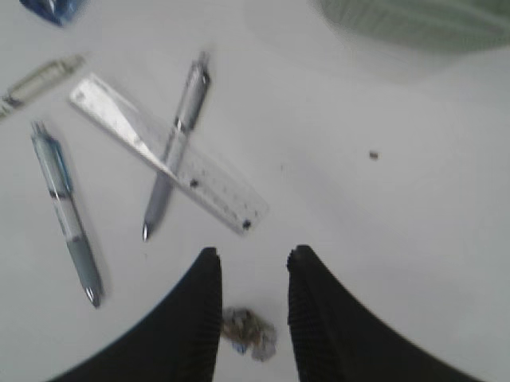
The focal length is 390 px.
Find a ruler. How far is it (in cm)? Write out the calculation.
Location: (224, 195)
Opposite edges: (80, 82), (258, 222)
Apparent size = √((258 - 80)² + (222 - 82)²) = 226 px
Actual size ≈ 16.7 cm
Depth = focal length × actual size / apparent size = 390 × 16.7 / 226 = 28.8 cm
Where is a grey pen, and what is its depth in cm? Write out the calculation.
Location: (46, 146)
Opposite edges: (38, 122), (100, 303)
Apparent size = √((100 - 38)² + (303 - 122)²) = 191 px
Actual size ≈ 14.2 cm
Depth = focal length × actual size / apparent size = 390 × 14.2 / 191 = 29.0 cm
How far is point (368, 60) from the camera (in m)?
0.282
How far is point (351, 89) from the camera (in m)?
0.283
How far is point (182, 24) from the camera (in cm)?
29.0
